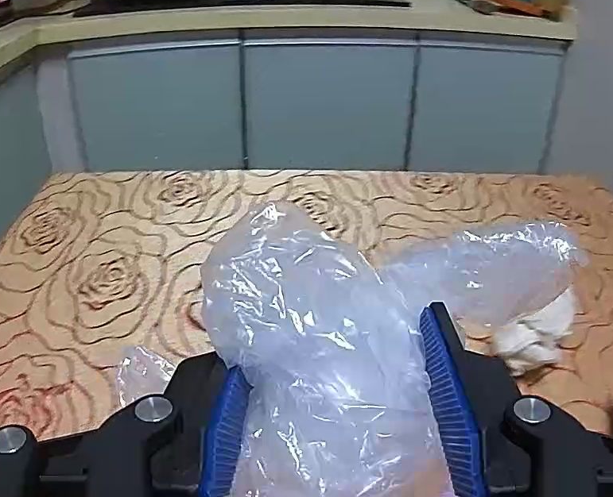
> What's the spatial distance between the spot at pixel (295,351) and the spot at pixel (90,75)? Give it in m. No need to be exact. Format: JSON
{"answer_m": 0.98}
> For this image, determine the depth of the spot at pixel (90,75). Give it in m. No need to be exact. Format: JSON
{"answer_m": 0.88}
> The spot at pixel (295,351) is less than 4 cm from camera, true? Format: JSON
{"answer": false}
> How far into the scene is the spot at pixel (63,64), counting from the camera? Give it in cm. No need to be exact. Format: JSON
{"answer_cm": 86}
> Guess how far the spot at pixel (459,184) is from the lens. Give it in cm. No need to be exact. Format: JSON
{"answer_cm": 51}
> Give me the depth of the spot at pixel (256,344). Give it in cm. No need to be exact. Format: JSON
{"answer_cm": 9}
